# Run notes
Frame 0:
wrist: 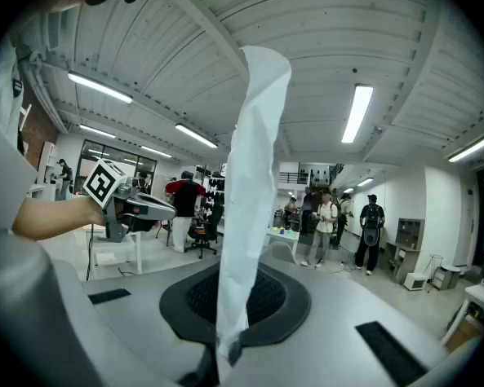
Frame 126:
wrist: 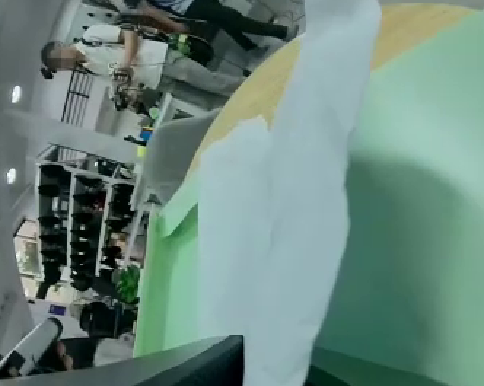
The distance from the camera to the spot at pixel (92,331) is 2.05 meters.
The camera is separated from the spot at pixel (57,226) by 2.27 meters.
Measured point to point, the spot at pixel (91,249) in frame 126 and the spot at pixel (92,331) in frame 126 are 1.03 meters apart.
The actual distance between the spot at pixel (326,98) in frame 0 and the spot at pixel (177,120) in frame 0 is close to 2.80 meters.
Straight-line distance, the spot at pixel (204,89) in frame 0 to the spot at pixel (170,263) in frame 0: 2.91 meters.
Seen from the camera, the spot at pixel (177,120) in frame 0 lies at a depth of 2.27 meters.
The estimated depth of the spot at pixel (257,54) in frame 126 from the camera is 2.31 meters.
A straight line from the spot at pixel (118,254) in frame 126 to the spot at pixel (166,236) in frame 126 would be 2.88 meters long.
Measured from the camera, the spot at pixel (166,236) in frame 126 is 0.35 meters away.
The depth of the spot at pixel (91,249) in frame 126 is 2.52 meters.
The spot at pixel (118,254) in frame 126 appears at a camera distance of 2.68 meters.
